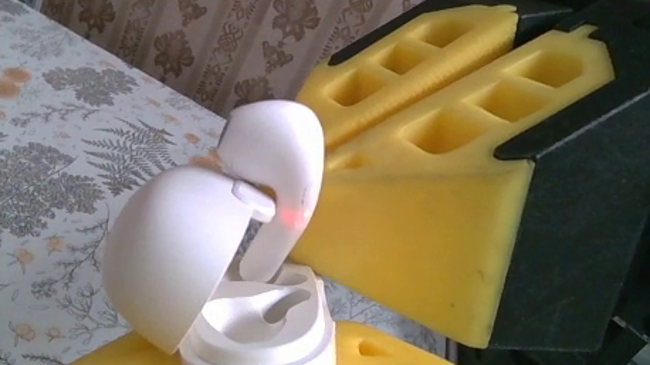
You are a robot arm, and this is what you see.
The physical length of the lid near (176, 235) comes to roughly 2.4 cm.
